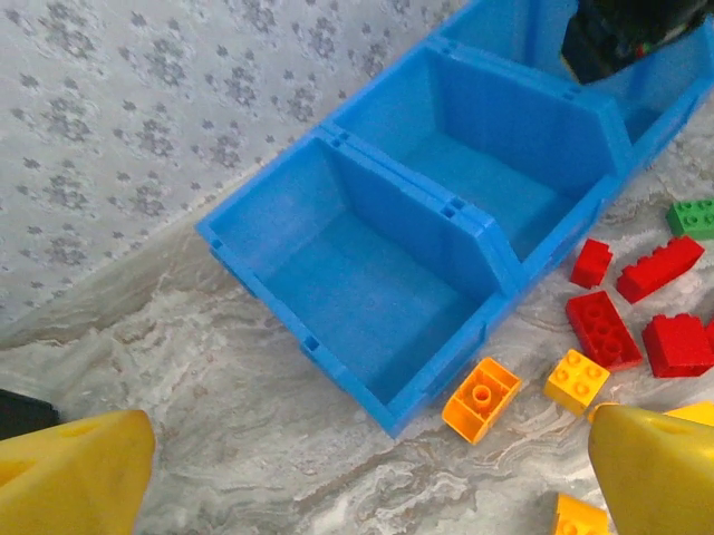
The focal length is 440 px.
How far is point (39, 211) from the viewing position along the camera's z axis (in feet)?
1.603

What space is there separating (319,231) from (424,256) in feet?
0.431

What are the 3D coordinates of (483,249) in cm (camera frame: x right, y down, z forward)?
(8.9, -1.4, 32.4)

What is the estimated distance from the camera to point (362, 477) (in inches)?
14.12

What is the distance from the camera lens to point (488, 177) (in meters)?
0.479

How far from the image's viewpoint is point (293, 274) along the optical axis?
47.4cm

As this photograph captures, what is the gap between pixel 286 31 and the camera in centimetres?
50.0

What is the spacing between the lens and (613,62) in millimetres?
346

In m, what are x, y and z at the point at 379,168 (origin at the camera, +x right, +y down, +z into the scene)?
(0.015, -0.085, 0.373)

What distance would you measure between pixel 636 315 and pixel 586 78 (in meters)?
0.211

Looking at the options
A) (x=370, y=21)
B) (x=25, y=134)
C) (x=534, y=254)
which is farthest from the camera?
(x=370, y=21)

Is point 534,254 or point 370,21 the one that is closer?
point 534,254

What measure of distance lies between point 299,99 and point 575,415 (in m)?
0.474

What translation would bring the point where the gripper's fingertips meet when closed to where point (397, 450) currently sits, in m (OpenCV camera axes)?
(0.028, 0.117, 0.269)

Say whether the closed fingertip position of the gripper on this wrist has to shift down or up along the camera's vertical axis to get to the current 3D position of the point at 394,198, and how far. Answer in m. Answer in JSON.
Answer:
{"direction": "up", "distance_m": 0.095}

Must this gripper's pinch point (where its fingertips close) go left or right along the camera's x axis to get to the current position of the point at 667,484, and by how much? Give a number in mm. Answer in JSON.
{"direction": "right", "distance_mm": 48}

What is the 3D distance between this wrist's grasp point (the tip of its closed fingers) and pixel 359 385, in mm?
211

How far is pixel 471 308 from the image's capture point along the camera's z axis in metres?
0.406

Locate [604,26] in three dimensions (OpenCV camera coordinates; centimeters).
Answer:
(18.2, -18.3, 32.7)

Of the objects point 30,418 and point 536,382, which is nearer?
point 536,382

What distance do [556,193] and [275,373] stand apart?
33.7 centimetres

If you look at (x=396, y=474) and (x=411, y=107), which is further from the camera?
(x=411, y=107)

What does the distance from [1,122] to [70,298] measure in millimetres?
220

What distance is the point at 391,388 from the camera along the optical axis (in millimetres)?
388

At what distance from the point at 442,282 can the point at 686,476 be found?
0.363 m

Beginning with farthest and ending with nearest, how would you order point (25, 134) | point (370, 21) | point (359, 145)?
point (370, 21) → point (25, 134) → point (359, 145)

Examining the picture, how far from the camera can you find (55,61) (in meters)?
0.407
